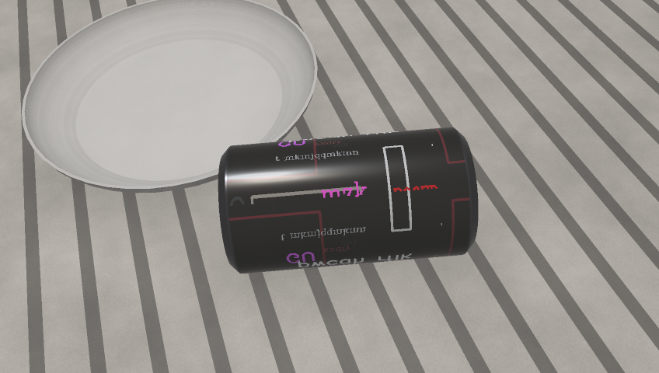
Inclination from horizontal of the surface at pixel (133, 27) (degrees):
42°
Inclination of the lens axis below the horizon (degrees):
50°
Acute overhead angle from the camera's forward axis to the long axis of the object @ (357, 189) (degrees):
90°
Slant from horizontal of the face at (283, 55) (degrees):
34°
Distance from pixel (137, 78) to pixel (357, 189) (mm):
227 millimeters
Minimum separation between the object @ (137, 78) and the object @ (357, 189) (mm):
5 millimeters
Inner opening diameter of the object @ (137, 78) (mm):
186 millimeters
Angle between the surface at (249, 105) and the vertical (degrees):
90°
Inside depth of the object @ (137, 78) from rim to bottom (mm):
23 millimeters
